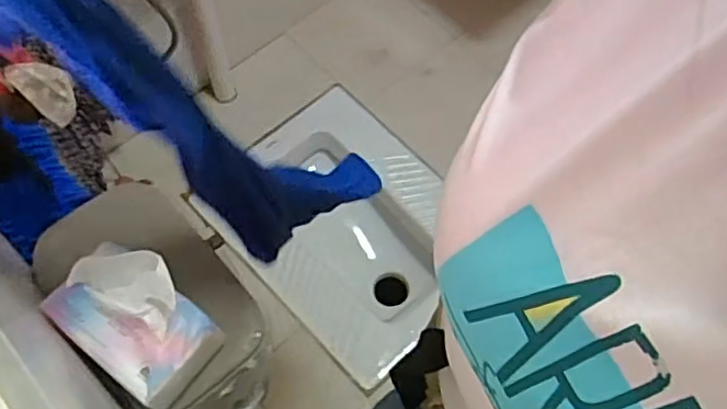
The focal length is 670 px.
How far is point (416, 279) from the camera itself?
154.6 cm

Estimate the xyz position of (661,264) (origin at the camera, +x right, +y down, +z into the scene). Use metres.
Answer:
(0.096, 0.019, 0.216)

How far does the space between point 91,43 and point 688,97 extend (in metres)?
0.336

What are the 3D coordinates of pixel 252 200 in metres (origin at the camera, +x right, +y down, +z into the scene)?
(-0.104, -0.004, 0.637)

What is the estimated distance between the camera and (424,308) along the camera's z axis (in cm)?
141.3

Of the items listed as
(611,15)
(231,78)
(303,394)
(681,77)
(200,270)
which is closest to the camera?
(681,77)

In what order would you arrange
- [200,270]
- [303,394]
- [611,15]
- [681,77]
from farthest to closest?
[303,394]
[200,270]
[611,15]
[681,77]

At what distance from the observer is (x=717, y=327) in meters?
0.205

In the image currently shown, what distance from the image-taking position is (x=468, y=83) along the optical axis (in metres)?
1.654

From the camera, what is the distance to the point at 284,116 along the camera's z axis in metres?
1.624

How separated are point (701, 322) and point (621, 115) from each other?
0.228 feet

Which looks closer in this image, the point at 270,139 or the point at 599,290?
the point at 599,290

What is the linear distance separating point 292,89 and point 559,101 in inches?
55.74

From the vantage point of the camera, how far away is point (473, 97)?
1649 millimetres

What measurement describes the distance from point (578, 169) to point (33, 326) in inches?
21.48

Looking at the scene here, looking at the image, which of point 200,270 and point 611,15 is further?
point 200,270

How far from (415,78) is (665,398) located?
1.483 metres

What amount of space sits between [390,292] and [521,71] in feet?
4.304

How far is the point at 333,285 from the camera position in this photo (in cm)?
140.9

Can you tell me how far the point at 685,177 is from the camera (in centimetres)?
20.7

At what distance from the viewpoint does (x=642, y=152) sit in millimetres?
215

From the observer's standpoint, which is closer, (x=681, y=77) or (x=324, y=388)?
(x=681, y=77)

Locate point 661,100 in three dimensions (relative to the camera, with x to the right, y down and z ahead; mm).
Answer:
(92, -32, 206)
